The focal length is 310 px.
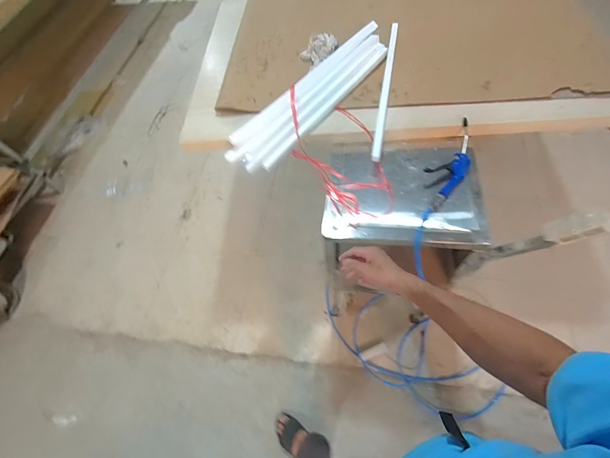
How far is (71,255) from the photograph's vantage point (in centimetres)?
180.6

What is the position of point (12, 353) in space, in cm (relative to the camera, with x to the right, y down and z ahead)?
(-149.4, 63.8, 157.1)

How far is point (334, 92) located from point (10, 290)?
6.497ft

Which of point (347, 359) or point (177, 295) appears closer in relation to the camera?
point (347, 359)

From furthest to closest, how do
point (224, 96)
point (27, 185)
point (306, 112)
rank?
point (27, 185) → point (224, 96) → point (306, 112)

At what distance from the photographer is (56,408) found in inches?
56.16

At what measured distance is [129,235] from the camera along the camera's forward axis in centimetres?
182.8

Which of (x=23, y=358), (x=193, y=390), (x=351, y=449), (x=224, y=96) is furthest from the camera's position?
(x=23, y=358)

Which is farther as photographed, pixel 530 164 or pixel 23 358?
pixel 530 164

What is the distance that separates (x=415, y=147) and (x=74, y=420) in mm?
1821

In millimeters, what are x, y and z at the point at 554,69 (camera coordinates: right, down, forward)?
(734, -469, 906)

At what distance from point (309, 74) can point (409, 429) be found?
1.38 meters

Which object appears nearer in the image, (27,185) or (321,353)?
(321,353)

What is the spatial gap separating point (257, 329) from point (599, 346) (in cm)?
157.5

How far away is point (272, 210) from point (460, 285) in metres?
1.05

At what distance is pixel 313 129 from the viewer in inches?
35.98

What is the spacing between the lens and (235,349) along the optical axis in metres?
1.46

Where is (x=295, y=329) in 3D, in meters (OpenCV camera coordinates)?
(-0.046, 0.488, 1.492)

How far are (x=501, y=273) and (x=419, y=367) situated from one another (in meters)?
0.64

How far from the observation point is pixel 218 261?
1733 mm

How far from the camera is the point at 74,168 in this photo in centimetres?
216.1

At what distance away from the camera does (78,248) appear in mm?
1817

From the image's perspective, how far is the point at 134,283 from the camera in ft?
5.53
